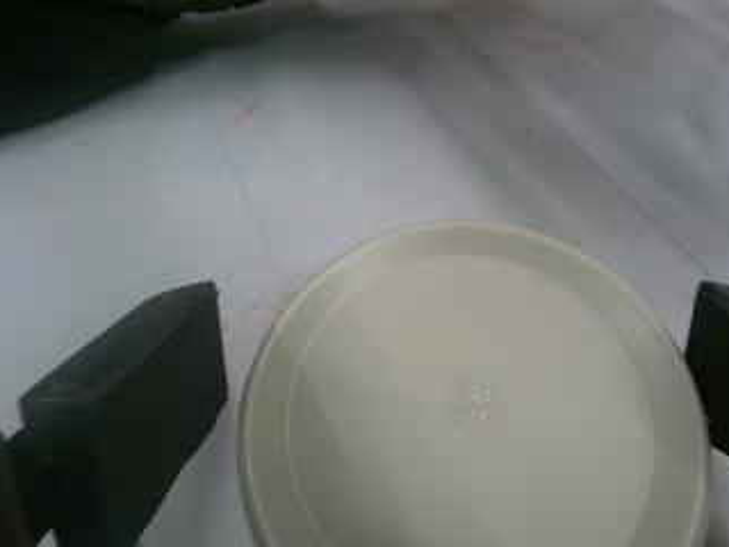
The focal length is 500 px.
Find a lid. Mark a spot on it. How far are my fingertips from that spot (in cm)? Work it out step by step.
Where the fingertips would meet: at (445, 311), depth: about 11.2 cm
Lid: at (470, 411), depth: about 8.7 cm
Ahead = object depth - fingertip depth = 8.7 - 11.2 = -2.5 cm
Right of the fingertips: about 0.2 cm
Down from the fingertips: about 1.6 cm
Straight-line distance = sqrt(ahead^2 + right^2 + down^2) = sqrt((-2.5)^2 + 0.2^2 + 1.6^2) = 3.0 cm
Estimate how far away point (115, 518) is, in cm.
6.1
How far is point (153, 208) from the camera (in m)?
0.141
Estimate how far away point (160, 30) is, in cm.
17.1
